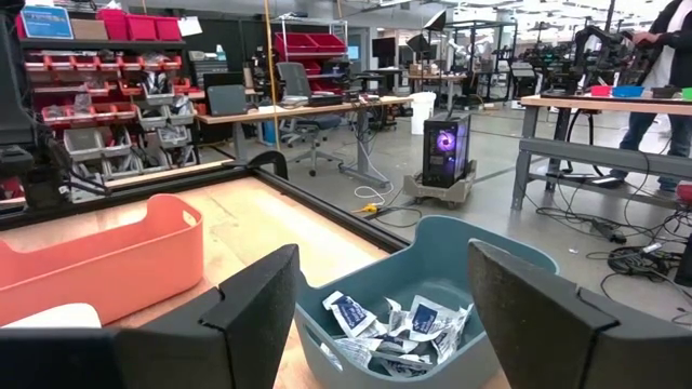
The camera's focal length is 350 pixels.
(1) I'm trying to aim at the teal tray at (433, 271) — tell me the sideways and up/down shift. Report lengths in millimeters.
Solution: It needs 84 millimeters to the right and 157 millimeters down.
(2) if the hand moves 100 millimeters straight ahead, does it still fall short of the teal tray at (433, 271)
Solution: yes
